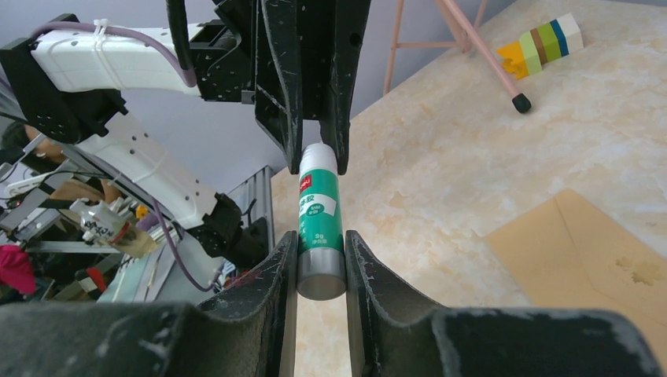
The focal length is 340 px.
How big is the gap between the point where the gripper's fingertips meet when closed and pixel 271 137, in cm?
9.5

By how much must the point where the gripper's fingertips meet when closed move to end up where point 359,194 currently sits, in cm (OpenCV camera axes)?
(5.0, -1.4, 45.2)

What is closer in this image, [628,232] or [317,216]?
[317,216]

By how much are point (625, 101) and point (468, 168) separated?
0.20 m

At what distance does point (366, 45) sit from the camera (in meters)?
0.76

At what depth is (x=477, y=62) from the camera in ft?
2.13

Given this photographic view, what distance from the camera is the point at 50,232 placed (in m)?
2.82

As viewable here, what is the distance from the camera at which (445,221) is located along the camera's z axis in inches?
17.97

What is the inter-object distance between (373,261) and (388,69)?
0.73m

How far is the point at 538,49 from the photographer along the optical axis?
0.53 metres

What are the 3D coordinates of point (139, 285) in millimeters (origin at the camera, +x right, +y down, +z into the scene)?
(-497, 243, 864)

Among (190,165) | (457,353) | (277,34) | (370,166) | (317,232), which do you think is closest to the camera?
(457,353)

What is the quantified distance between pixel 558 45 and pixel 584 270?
1.225 ft

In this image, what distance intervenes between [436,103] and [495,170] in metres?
0.23

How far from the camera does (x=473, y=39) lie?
1.701ft

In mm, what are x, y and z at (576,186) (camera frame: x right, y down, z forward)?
(275, -5, 381)

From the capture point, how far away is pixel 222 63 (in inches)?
12.00

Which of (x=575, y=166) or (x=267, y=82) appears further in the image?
(x=575, y=166)

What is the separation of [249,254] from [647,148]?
57.9 cm

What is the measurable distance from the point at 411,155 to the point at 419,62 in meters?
0.31

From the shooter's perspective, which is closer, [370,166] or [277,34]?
[277,34]

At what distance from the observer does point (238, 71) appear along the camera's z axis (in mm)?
307

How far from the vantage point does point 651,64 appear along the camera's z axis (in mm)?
428

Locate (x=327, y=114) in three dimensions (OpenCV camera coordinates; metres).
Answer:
(-0.004, -0.049, 0.217)

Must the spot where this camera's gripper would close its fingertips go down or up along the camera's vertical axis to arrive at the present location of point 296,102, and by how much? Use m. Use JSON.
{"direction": "up", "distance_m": 0.069}

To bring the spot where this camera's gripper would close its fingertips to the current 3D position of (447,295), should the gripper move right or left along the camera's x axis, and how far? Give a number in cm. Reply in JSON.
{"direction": "right", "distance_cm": 13.4}

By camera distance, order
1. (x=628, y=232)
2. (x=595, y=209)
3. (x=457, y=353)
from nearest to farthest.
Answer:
(x=457, y=353)
(x=628, y=232)
(x=595, y=209)
